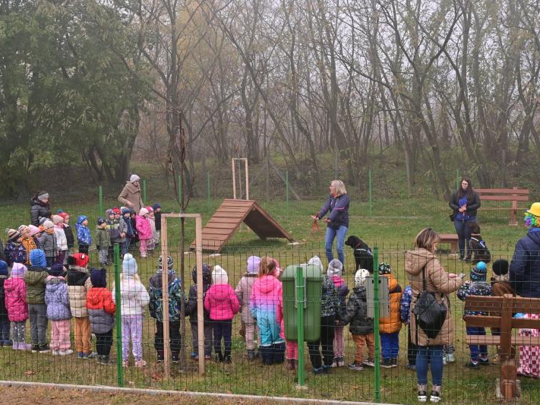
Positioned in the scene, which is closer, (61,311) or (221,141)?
(61,311)

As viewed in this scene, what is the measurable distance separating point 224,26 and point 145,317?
667 inches

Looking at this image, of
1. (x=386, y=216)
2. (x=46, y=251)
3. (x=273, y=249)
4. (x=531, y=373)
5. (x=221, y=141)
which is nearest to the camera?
(x=531, y=373)

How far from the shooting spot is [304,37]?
25230 millimetres

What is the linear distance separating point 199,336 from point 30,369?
76.7 inches

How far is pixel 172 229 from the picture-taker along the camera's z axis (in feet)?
58.7

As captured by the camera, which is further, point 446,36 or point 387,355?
point 446,36

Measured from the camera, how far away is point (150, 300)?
23.5 feet

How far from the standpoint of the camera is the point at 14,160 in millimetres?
22336

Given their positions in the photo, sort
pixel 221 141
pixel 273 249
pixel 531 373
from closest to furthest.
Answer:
pixel 531 373, pixel 273 249, pixel 221 141

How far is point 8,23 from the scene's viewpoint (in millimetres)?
21259

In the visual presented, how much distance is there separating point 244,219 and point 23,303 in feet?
24.9

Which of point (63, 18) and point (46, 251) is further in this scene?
point (63, 18)

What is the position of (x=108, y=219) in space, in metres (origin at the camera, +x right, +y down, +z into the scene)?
(-3.16, 0.33, 13.27)

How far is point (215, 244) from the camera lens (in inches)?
537

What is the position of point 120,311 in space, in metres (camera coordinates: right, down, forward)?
(-1.46, 1.07, 6.59)

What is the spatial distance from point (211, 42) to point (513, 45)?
11.4 m

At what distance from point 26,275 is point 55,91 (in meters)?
16.2

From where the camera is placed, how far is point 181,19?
1008 inches

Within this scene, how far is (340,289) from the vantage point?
6.85 m

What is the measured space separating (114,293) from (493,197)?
14105 mm

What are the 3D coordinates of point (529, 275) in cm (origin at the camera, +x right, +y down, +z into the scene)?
(242, 68, 634)

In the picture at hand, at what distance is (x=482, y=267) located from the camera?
673 cm
